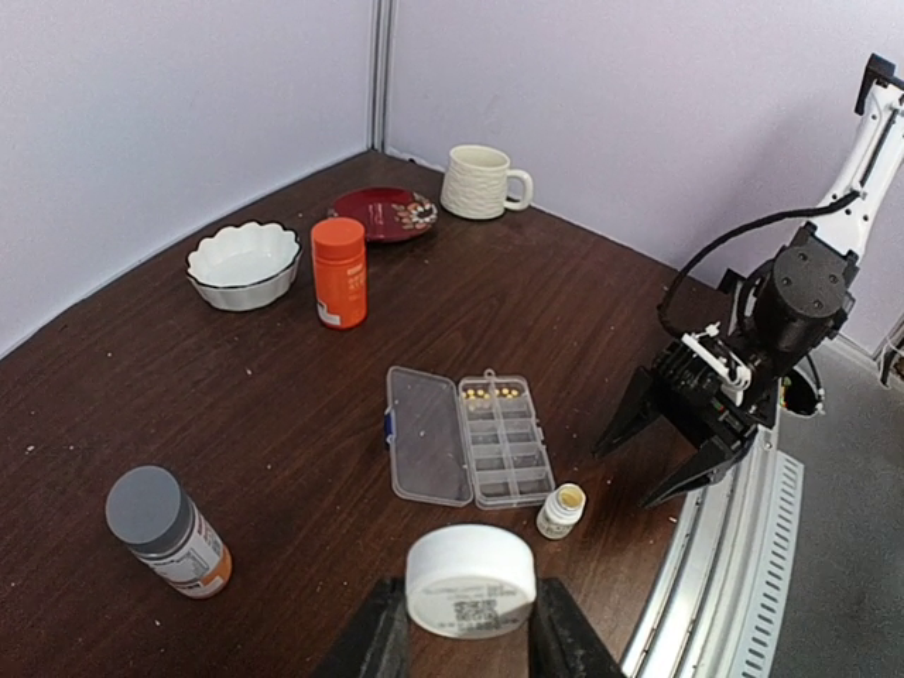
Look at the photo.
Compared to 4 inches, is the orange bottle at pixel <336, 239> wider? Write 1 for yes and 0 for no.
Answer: 0
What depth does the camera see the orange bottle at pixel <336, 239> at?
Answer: About 16.7 inches
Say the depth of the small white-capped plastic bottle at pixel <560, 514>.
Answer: About 13.0 inches
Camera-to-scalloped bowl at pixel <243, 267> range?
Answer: About 21.0 inches
